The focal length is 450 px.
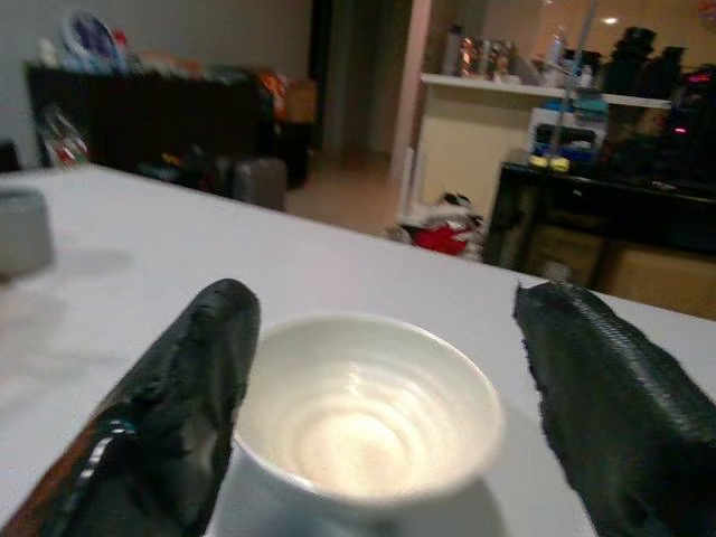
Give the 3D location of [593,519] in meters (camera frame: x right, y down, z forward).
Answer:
(0.039, 0.042, 0.075)

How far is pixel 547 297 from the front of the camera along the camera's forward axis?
0.289 feet

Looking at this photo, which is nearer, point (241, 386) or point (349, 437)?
point (241, 386)

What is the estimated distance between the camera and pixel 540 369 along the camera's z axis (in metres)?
0.091

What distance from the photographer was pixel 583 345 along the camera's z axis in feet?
0.248

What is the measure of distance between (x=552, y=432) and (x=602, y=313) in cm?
2.5

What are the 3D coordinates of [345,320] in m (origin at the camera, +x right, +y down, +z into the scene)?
(-0.008, 0.039, 0.310)

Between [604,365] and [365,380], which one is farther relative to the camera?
[365,380]

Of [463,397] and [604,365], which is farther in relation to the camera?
[463,397]

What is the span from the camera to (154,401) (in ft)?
0.201

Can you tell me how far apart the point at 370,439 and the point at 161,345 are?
0.238 m

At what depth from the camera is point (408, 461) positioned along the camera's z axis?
269 millimetres

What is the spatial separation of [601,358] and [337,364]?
24.9 centimetres

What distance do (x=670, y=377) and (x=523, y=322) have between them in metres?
0.035

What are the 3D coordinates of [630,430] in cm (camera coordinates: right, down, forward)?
(3.9, 2.4, 6.5)

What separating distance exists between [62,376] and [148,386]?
33.7 cm

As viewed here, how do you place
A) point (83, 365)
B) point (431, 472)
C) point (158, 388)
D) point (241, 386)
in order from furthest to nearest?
point (83, 365) > point (431, 472) > point (241, 386) > point (158, 388)

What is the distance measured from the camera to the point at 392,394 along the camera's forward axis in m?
0.301

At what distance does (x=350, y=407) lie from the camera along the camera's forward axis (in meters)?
0.300

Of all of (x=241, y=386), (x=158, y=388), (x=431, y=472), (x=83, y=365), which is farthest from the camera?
(x=83, y=365)

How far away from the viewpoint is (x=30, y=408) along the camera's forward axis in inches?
11.85

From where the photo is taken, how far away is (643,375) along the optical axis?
65 mm

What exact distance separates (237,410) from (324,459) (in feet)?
0.672
